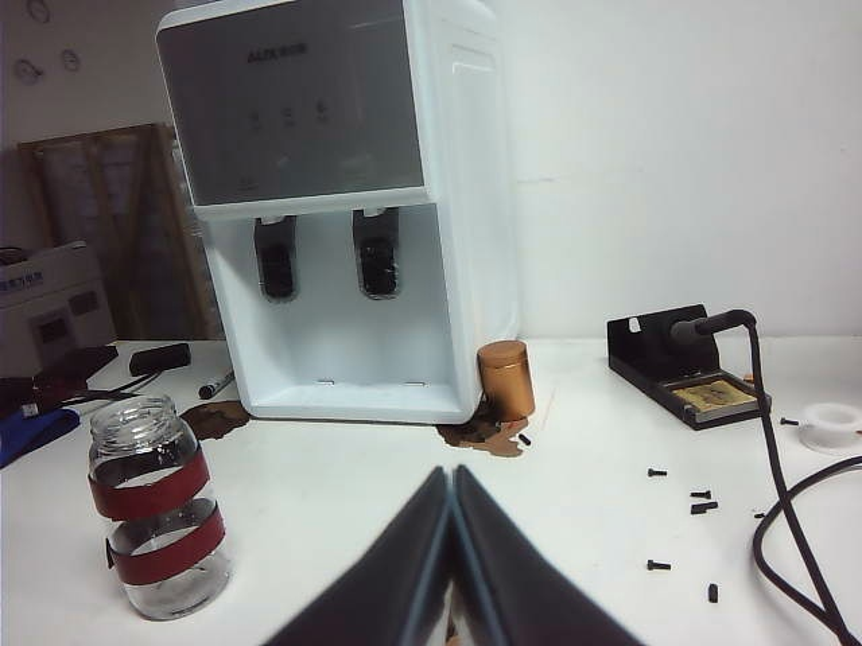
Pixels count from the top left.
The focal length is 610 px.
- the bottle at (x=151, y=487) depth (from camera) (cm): 35.0
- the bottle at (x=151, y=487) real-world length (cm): 13.6
